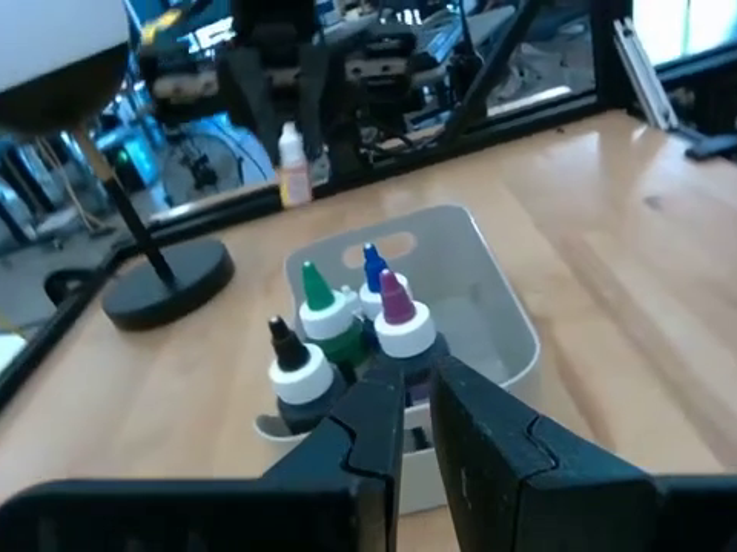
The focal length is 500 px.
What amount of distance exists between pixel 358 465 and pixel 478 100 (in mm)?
683

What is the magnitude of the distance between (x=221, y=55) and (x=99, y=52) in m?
0.195

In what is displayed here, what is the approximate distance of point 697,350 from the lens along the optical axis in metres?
0.302

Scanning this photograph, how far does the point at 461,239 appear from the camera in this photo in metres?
0.374

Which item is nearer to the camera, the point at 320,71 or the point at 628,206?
the point at 320,71

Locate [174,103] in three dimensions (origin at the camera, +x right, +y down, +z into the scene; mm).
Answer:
(-132, -118, 337)

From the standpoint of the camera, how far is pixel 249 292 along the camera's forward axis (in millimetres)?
540

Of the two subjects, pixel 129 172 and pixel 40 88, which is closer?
pixel 40 88

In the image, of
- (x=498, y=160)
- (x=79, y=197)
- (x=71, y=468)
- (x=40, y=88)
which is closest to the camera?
(x=71, y=468)

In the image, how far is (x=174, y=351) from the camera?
0.480m

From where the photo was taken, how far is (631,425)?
0.273 m

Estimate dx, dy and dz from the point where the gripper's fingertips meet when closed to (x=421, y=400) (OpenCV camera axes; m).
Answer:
(0.016, 0.041, 0.132)

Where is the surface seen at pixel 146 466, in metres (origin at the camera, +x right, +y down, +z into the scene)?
(-0.162, 0.139, 0.357)

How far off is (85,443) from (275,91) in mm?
319

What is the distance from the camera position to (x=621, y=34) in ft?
2.006

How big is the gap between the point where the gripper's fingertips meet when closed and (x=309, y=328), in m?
0.172

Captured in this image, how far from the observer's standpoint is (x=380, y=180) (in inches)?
27.81

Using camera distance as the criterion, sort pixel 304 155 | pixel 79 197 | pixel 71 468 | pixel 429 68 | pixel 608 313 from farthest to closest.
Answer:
pixel 79 197, pixel 429 68, pixel 71 468, pixel 608 313, pixel 304 155

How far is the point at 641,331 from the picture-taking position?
328 millimetres

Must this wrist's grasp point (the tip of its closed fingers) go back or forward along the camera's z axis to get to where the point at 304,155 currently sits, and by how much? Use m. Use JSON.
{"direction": "forward", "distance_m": 0.192}

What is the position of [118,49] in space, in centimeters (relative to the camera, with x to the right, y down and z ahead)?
(-23.1, -21.0, 45.7)

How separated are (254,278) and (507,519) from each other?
524 millimetres

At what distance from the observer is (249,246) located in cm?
65.1

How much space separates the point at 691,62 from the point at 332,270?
0.621 m

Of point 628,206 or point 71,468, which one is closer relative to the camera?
point 71,468

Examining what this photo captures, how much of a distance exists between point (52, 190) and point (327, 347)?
5026mm

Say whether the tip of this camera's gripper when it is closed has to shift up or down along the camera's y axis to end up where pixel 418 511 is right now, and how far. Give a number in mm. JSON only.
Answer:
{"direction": "down", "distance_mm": 107}
